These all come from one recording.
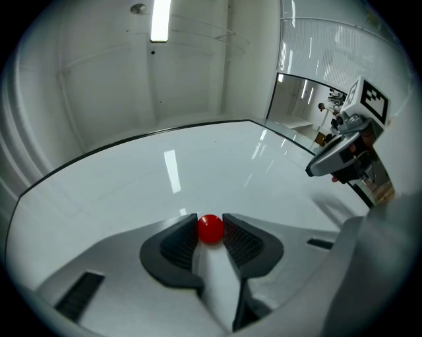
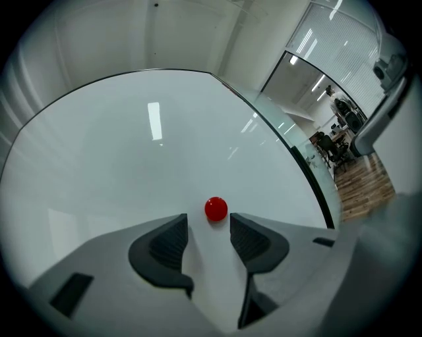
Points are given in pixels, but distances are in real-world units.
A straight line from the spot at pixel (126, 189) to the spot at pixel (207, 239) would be 4.6 in long.
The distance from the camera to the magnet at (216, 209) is 4.7 in.
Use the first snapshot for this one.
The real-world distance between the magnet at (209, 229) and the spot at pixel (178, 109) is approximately 82.5 in.
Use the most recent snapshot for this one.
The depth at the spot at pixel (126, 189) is 4.0 in.
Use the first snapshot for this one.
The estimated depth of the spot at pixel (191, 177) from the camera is 6.3 in.
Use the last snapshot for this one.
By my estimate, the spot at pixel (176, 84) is 10.4 in from the camera.
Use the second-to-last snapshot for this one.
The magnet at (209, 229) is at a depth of 3.8 in.
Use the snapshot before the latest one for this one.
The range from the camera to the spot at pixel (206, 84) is 68.3 in.
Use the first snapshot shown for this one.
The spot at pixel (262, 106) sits 60.3 in from the camera.
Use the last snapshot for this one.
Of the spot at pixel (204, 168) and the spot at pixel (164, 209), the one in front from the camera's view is the spot at pixel (164, 209).
